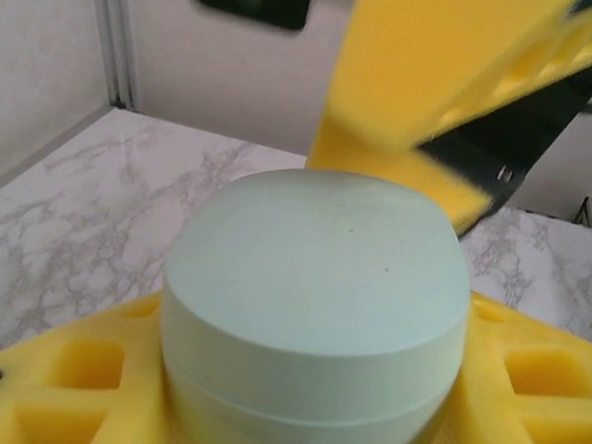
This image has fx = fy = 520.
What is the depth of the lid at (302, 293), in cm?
6.2
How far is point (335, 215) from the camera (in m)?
0.071
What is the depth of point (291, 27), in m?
0.161
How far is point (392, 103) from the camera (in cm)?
7.8
